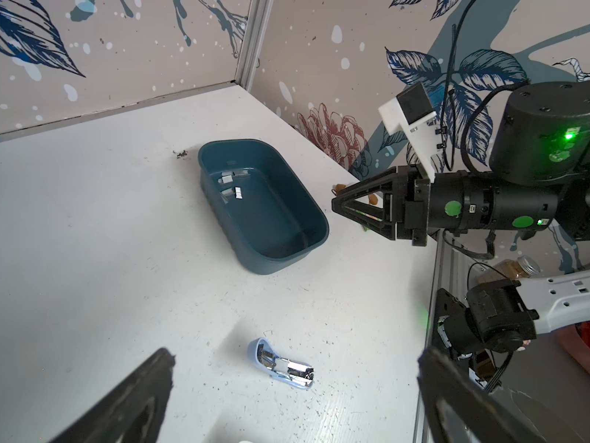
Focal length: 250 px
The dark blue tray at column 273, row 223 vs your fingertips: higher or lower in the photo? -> higher
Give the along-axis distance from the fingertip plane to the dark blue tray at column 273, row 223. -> 14.0in
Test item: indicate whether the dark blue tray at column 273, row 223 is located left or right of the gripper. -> left
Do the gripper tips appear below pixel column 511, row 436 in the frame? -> no
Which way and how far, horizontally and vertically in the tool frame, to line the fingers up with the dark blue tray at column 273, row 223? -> 1.4in left, then 5.3in down
